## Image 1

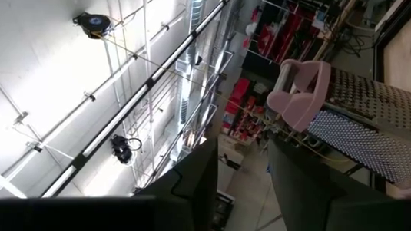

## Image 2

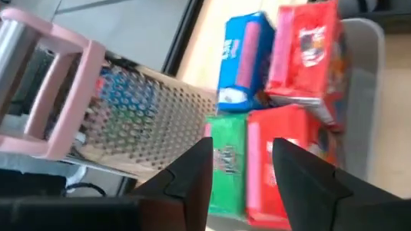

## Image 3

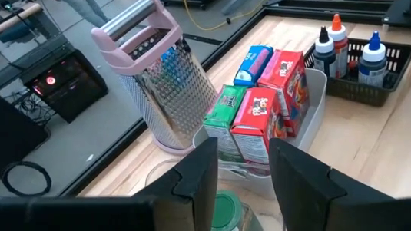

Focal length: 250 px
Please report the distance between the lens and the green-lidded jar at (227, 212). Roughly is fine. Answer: 24 centimeters
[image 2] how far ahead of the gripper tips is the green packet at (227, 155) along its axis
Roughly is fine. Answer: 5 centimeters
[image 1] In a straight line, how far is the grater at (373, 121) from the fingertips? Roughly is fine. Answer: 29 centimeters
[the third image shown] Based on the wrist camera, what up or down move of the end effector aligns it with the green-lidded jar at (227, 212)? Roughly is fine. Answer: Down: 12 centimeters
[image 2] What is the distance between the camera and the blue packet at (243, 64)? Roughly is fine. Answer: 19 centimeters
